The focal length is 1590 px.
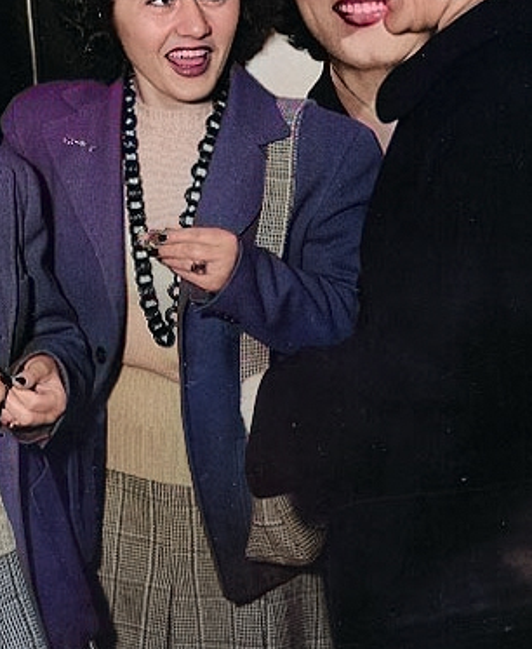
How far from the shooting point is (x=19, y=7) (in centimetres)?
231

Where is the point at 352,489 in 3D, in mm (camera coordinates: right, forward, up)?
(125, 2317, -240)

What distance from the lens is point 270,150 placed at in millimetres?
2279

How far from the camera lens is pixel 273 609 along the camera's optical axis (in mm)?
2372

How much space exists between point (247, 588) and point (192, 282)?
0.47m

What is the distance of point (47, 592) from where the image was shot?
2350mm

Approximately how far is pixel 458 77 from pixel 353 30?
0.17 m

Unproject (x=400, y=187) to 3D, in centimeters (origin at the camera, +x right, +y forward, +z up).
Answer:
(19, 224, 19)

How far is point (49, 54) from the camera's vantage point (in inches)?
91.8

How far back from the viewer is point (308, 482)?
233cm

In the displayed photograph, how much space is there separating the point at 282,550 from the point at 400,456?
0.23 meters

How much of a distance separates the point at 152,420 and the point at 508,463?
52cm

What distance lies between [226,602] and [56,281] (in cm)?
54

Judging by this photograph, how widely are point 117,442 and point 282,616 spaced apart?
36 centimetres

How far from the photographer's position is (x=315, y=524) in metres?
2.34

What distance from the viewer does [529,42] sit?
2195 mm

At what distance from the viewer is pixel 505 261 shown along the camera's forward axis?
2.21 meters

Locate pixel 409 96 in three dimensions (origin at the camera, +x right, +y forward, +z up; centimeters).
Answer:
(20, 224, 32)
